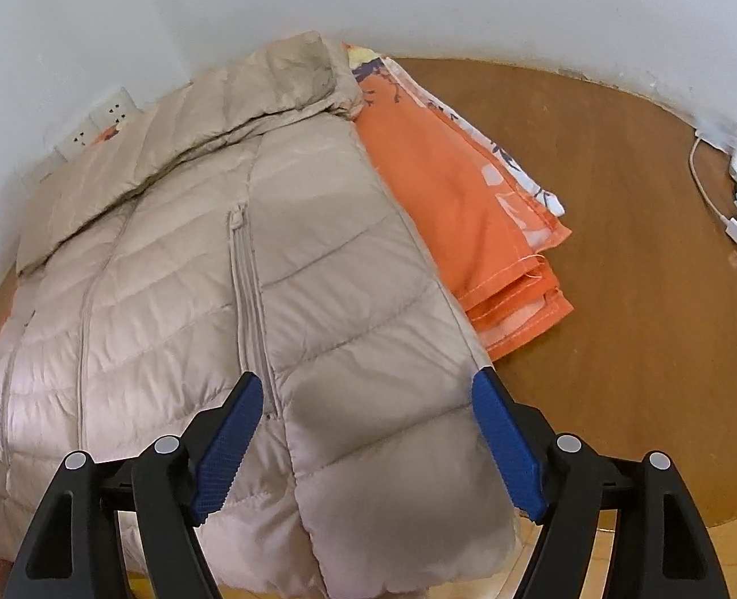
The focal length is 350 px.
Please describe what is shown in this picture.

Two black gripper fingers with blue pads are positioned over a beige quilted garment and a folded orange patterned cloth, which lie on a brown wooden surface beside a white wall.

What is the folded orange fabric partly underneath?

The beige quilted garment

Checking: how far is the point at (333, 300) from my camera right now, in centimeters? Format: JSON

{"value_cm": 15.2}

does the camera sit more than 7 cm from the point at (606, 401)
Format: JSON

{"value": true}

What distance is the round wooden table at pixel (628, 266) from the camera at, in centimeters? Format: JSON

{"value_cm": 17.1}

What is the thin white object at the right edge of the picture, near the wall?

A cable

